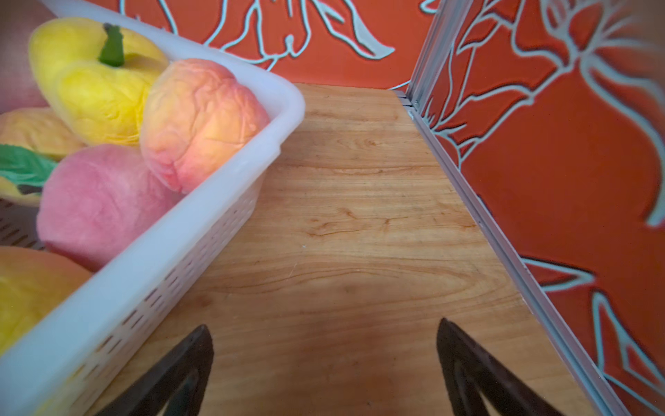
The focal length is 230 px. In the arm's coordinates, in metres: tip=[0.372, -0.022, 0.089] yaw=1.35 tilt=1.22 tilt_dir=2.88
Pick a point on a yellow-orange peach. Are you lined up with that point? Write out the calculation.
Yellow-orange peach: pixel (204, 114)
Spot straight below the gripper: (311, 373)
Gap right in the image ≈ -0.070 m
Gap up in the image ≈ 0.086 m
Image right, in the arm's axes = (cos(yaw), sin(yaw)) = (cos(1.35), sin(1.35)) = (0.219, 0.976)
Image up, in the arm's axes = (-sin(yaw), cos(yaw)) = (-0.976, 0.219)
Move = gap right × image right + gap up × image up = -0.070 × (0.219, 0.976) + 0.086 × (-0.976, 0.219) = (-0.099, -0.049) m
New position = tip + move = (0.372, -0.022) + (-0.099, -0.049) = (0.273, -0.071) m
Distance to move = √((-0.099)² + (-0.049)²) = 0.110 m
Lined up (within 0.02 m)? 0.110 ≥ 0.02, so no
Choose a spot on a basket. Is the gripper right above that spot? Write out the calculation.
Basket: pixel (63, 363)
Spot straight below the gripper: (311, 373)
Gap right in the image ≈ -0.070 m
Gap up in the image ≈ -0.017 m (measured in the arm's xy plane; from this camera angle, the point appears above the landing spot)
Image right, in the arm's axes = (cos(yaw), sin(yaw)) = (cos(1.35), sin(1.35)) = (0.219, 0.976)
Image up, in the arm's axes = (-sin(yaw), cos(yaw)) = (-0.976, 0.219)
Move = gap right × image right + gap up × image up = -0.070 × (0.219, 0.976) + (-0.017) × (-0.976, 0.219) = (0.001, -0.072) m
New position = tip + move = (0.372, -0.022) + (0.001, -0.072) = (0.373, -0.094) m
Distance to move = √(0.001² + (-0.072)²) = 0.072 m
Lined up (within 0.02 m)? 0.072 ≥ 0.02, so no
